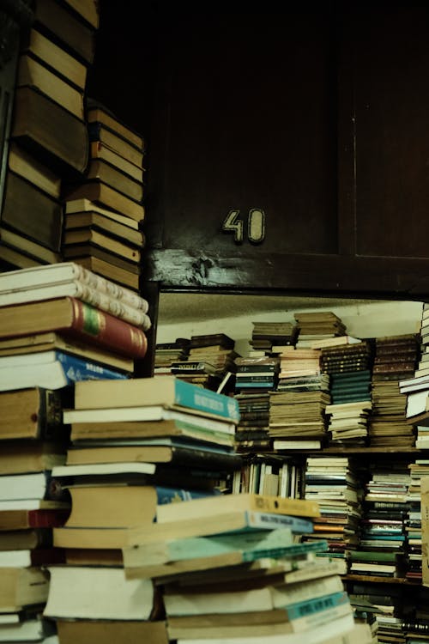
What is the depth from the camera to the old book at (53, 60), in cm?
267.4
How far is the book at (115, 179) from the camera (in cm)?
293.4
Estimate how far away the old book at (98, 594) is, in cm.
185.3
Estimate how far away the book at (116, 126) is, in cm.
294.5
